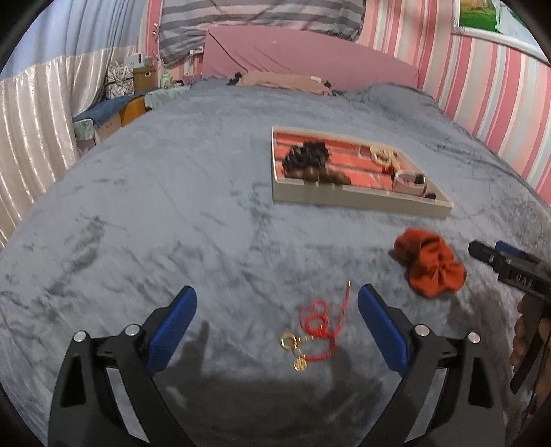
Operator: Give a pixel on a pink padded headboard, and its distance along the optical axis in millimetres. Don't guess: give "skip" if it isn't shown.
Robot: x=303, y=58, 1353 mm
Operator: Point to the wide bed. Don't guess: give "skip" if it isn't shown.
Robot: x=193, y=192
